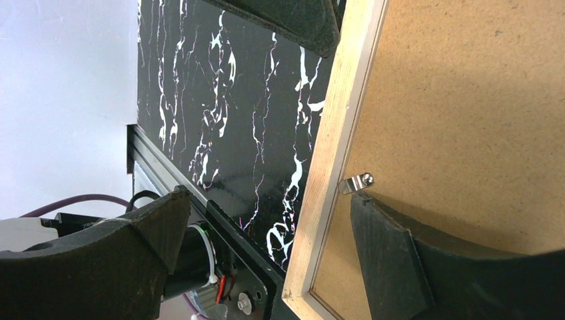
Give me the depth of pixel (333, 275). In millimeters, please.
171 mm.
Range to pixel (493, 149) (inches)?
Close to 4.2 in.
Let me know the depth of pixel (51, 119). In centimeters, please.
Somewhere near 42.4 cm.
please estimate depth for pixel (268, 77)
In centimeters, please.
21.4 cm from the camera.
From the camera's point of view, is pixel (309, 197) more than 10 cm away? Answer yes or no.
yes
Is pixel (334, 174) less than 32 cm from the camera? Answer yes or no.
yes
